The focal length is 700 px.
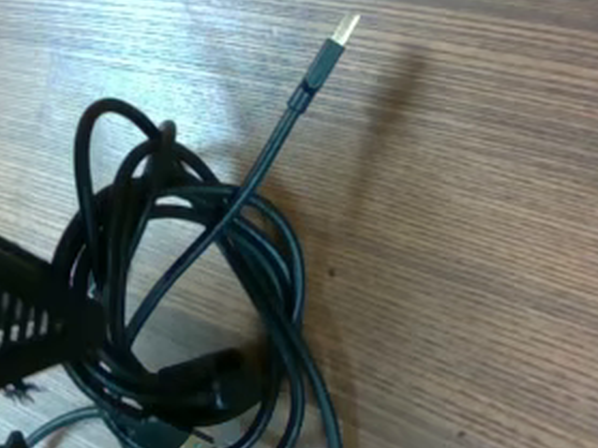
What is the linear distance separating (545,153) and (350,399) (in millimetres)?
120

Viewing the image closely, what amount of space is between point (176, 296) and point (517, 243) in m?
0.145

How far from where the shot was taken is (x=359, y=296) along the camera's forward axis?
29.2 centimetres

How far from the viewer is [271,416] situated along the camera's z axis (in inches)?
11.41

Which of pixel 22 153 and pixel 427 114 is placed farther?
pixel 22 153

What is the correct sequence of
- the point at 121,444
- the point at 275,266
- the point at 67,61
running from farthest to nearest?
1. the point at 67,61
2. the point at 121,444
3. the point at 275,266

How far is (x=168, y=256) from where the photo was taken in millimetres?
321

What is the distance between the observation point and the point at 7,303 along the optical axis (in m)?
0.190

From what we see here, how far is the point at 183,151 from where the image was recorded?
10.85 inches

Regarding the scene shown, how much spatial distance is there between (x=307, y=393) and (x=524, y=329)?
3.38 inches

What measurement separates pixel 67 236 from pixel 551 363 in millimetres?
180

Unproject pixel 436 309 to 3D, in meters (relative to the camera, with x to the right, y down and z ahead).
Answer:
(0.051, 0.033, 0.283)

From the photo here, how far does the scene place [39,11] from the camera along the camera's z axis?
35.3cm

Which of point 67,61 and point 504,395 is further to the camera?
point 67,61

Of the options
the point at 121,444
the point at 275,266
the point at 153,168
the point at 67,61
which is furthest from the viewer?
the point at 67,61

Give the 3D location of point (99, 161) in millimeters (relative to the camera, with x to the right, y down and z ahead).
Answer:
(-99, -31, 335)

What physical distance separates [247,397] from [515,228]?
0.121 m

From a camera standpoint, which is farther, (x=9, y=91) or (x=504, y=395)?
(x=9, y=91)

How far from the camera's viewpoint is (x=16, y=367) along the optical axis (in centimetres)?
19.6

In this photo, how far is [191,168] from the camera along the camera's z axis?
0.280 m

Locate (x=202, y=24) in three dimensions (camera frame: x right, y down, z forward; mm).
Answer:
(-45, -93, 321)

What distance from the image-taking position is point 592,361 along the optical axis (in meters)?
0.266

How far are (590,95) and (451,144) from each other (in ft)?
0.161
